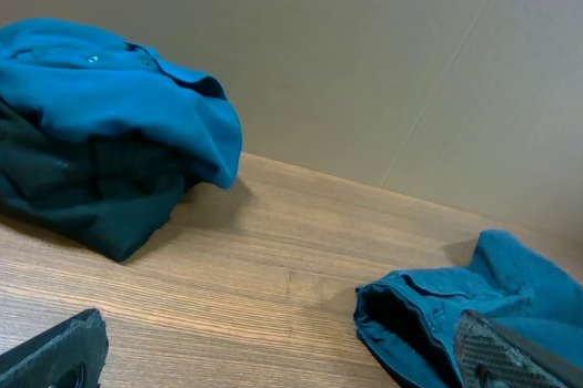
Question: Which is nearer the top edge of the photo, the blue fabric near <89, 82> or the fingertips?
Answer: the blue fabric near <89, 82>

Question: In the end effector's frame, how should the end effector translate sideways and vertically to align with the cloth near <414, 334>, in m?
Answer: right by 0.12 metres and down by 0.19 metres

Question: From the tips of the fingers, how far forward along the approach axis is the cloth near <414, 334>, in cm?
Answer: approx. 18 centimetres

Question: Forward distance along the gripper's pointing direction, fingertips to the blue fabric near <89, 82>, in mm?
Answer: approx. 263 millimetres

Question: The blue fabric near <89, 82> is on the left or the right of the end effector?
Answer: left

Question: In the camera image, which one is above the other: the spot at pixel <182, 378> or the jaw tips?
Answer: the jaw tips

